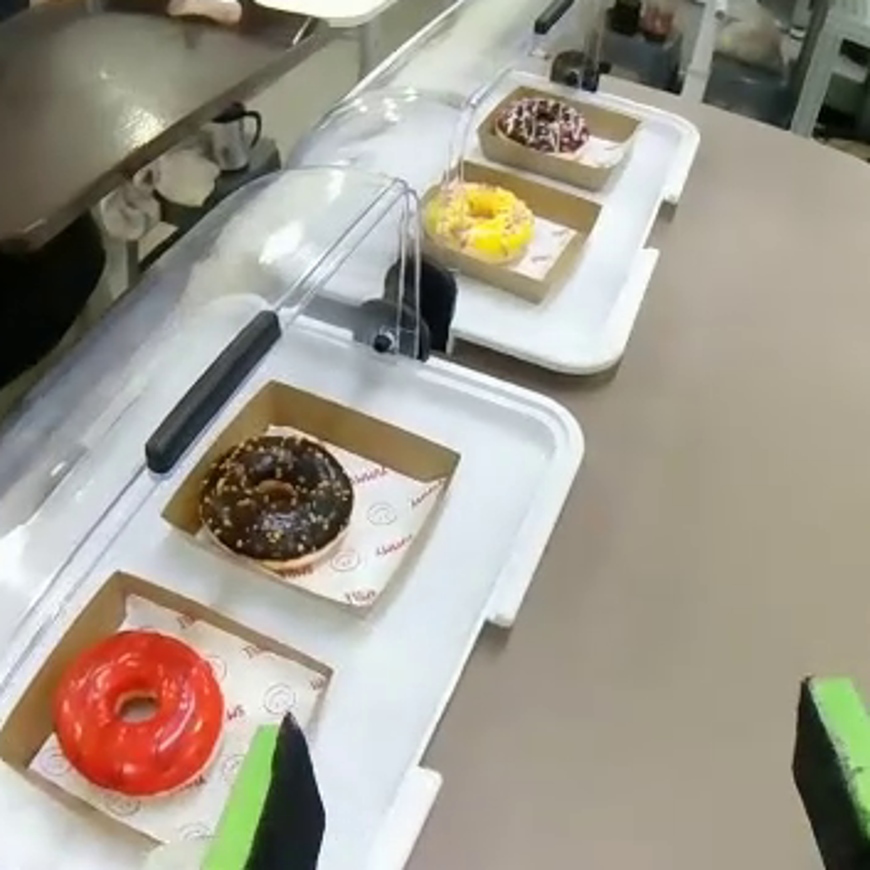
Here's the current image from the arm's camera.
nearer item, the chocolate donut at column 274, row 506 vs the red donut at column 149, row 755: the red donut
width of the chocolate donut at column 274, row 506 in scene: 0.088 metres
